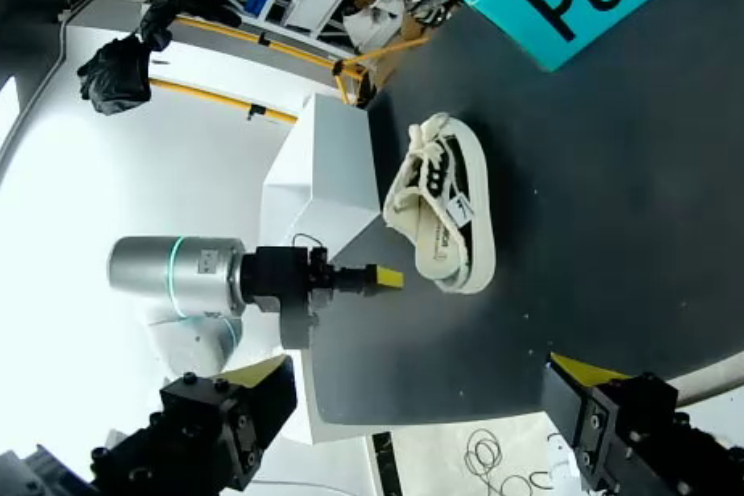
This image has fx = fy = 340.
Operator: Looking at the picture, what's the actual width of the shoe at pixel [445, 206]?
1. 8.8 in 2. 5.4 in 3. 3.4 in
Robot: 2
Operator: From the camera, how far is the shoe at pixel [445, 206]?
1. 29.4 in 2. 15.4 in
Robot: 2
